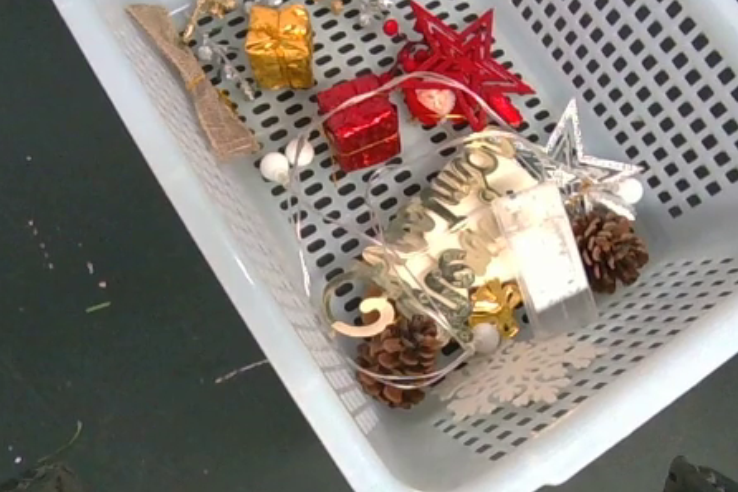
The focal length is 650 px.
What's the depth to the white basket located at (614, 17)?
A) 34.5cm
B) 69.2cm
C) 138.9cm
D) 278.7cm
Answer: A
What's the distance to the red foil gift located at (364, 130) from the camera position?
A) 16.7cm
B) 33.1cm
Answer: B
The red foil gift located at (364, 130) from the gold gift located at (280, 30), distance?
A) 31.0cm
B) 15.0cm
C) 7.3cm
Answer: C
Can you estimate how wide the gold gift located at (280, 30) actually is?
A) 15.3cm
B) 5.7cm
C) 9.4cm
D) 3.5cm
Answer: D
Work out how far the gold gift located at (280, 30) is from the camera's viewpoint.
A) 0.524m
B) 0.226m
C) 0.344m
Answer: C
